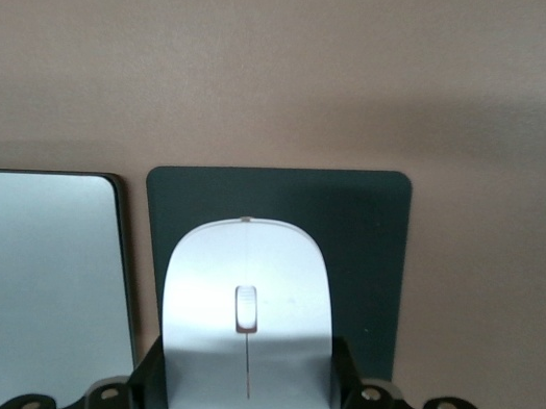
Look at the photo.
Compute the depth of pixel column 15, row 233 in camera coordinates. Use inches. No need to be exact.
About 10 inches
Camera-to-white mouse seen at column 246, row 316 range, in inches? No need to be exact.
About 5 inches
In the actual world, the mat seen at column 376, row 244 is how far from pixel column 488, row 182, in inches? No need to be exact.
About 3 inches
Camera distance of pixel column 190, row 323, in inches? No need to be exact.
About 5 inches
